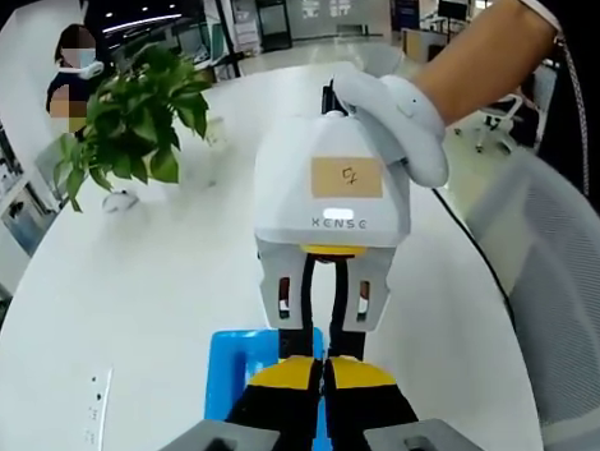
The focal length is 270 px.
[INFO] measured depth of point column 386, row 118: 94 mm
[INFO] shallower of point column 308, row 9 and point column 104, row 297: point column 104, row 297
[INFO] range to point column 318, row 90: 984 mm
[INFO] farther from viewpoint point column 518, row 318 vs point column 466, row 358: point column 518, row 318
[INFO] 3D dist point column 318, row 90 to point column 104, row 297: 994 mm
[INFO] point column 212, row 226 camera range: 481 mm
